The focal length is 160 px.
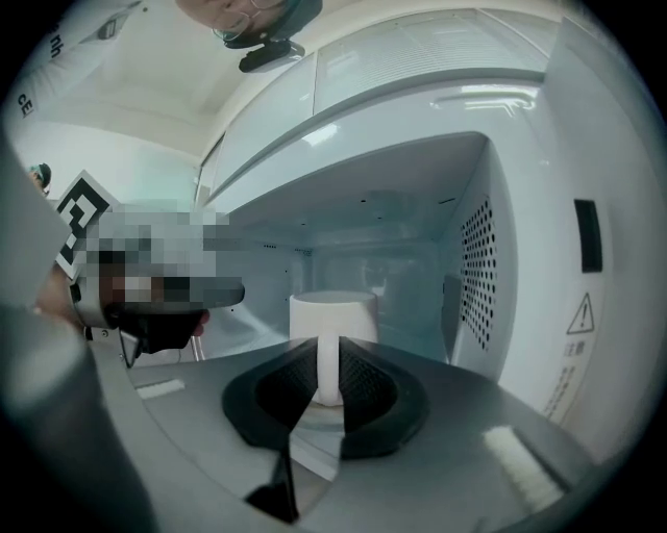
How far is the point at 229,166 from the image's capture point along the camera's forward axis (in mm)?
1036

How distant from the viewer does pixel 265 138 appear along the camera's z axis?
77.0 cm

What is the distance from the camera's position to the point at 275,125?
731 mm

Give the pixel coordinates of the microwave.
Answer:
(542, 188)

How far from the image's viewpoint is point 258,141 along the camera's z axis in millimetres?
810

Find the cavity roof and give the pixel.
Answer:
(386, 198)

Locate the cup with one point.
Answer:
[332,313]

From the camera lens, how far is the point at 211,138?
5.037ft

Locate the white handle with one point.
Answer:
[326, 381]

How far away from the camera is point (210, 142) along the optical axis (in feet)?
5.077

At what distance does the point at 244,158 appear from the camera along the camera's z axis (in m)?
0.892

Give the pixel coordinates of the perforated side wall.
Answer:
(477, 272)
